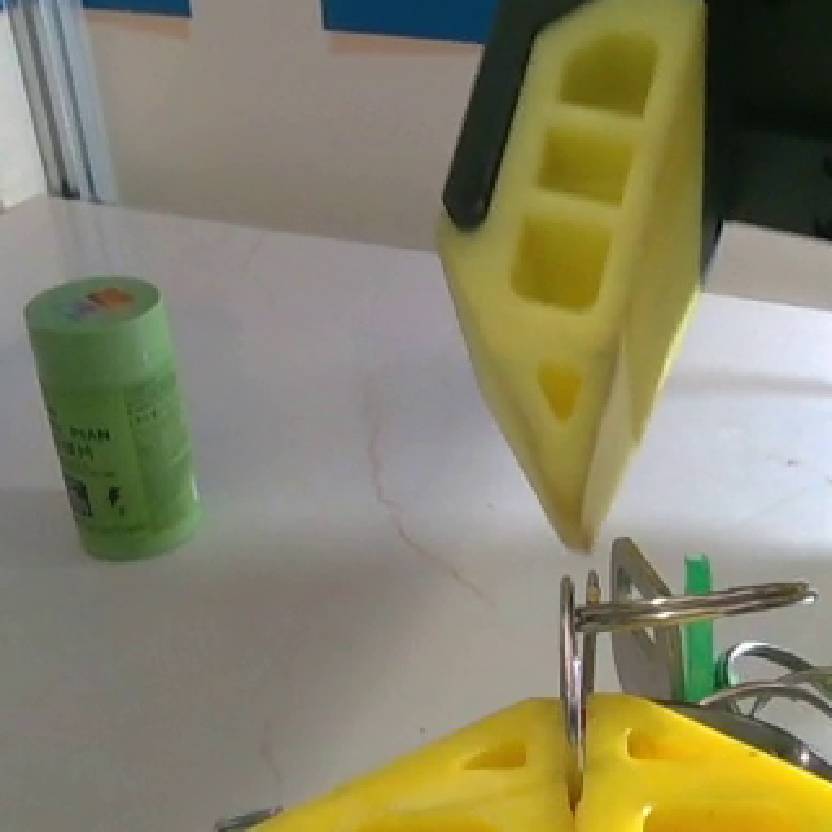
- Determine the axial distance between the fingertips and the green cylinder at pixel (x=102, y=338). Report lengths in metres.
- approximately 0.269 metres
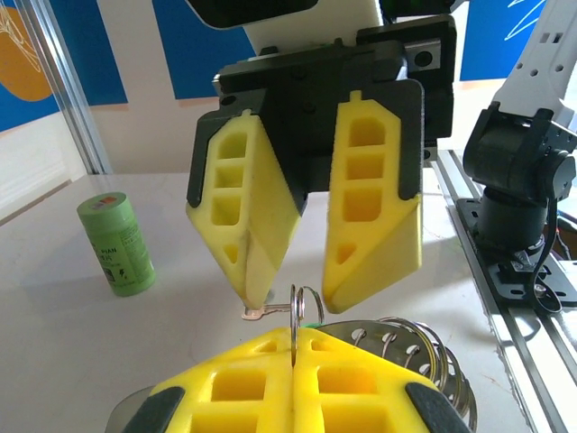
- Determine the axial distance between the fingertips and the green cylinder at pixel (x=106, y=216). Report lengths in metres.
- approximately 0.243 metres
